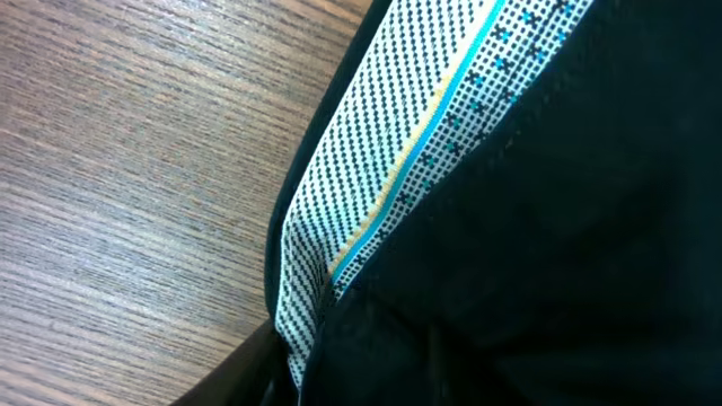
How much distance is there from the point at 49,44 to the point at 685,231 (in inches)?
6.52

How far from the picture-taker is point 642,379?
0.105 metres

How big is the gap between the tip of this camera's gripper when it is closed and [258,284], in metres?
0.030

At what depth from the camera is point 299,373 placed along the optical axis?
84 mm

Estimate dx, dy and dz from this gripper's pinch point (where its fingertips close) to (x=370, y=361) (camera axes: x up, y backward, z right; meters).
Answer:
(-0.008, -0.001, 0.003)

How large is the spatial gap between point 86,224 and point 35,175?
1.7cm

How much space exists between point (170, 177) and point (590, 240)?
0.361 ft

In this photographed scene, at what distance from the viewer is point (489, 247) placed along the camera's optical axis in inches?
3.72

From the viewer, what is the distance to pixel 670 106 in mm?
89

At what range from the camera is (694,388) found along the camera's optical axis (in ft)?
0.349

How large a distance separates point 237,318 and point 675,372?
12.6 centimetres

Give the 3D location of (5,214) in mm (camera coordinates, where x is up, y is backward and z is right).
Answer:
(-3, -94, -93)

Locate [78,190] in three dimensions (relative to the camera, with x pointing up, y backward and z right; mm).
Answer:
(4, -93, -73)

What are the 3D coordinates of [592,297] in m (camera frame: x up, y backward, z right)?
(-0.025, -0.099, 0.063)

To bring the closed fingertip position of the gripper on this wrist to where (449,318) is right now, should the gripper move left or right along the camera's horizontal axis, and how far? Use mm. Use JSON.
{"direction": "right", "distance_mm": 24}

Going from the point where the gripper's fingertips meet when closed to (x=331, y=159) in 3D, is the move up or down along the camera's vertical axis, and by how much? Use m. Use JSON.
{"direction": "up", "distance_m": 0.044}

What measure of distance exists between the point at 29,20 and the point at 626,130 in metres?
0.144

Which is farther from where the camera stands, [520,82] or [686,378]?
[686,378]

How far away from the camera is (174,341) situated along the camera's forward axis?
0.102 metres

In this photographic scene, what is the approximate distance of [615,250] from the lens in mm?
97

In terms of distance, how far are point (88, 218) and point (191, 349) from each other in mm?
45

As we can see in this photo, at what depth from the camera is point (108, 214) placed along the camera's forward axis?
0.094 meters

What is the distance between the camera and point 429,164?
8.8cm
